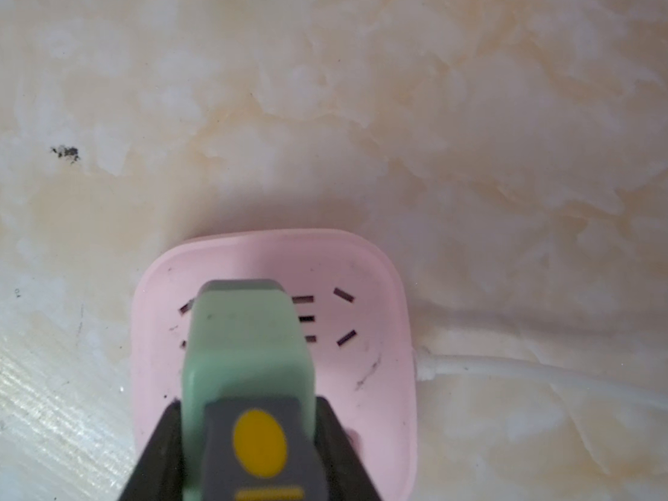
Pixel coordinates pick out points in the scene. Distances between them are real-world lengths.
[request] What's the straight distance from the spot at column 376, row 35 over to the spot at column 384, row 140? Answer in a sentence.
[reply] The estimated distance from the spot at column 384, row 140 to the spot at column 376, row 35 is 4.1 centimetres.
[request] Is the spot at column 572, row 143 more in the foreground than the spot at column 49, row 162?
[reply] no
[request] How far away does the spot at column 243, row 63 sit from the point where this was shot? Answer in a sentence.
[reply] Measured from the camera, the spot at column 243, row 63 is 15.9 centimetres away.
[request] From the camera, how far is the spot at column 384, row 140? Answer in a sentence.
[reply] The scene depth at the spot at column 384, row 140 is 17.2 centimetres.
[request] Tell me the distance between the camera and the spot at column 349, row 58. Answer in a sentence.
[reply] The distance from the camera to the spot at column 349, row 58 is 16.6 centimetres.
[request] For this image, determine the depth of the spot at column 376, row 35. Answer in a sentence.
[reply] The distance between the lens and the spot at column 376, row 35 is 16.8 centimetres.
